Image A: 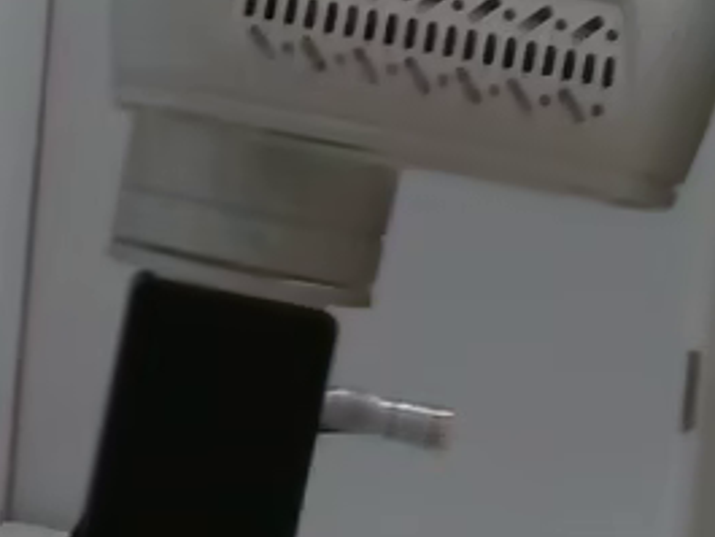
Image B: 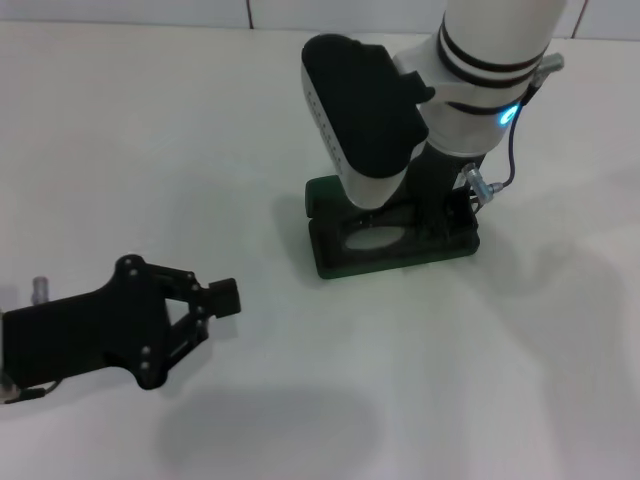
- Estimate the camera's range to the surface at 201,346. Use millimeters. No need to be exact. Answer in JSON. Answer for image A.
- {"answer_mm": 320}
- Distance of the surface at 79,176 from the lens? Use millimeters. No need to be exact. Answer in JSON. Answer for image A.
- {"answer_mm": 952}
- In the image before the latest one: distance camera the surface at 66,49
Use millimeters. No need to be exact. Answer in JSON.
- {"answer_mm": 947}
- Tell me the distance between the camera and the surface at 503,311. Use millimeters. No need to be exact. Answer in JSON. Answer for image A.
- {"answer_mm": 894}
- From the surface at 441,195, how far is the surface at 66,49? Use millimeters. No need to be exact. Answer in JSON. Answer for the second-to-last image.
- {"answer_mm": 238}
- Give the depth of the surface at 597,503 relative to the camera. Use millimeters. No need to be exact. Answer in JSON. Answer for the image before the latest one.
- {"answer_mm": 892}
